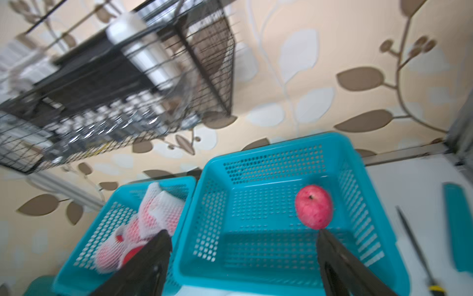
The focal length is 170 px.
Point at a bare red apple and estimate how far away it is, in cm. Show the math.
Location: (314, 204)
Edges: (296, 209), (332, 204)
Size in pixels = sqrt((332 - 296)^2 + (209 - 204)^2) = 36 px
True size: about 6.6 cm
Distance from the camera = focal length * true size / size in pixels = 170 * 6.6 / 36 = 31.2 cm
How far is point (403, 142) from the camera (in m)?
0.37
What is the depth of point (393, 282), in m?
0.19
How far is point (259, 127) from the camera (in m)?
0.38
